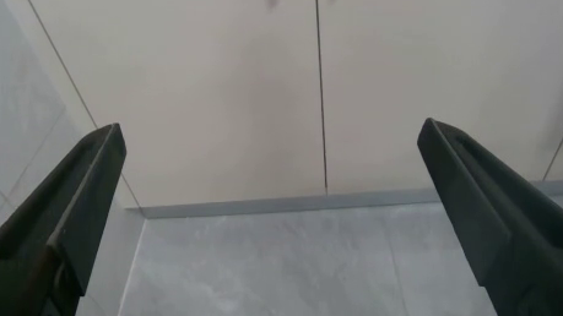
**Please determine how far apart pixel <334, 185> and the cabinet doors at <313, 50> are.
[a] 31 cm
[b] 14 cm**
[a]

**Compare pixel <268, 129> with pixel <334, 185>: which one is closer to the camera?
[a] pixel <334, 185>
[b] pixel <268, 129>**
[b]

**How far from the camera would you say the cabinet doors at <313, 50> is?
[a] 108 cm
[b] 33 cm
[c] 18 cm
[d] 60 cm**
[d]

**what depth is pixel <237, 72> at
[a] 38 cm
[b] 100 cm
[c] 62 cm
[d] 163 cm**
[c]

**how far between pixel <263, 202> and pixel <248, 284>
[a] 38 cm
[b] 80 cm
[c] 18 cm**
[c]

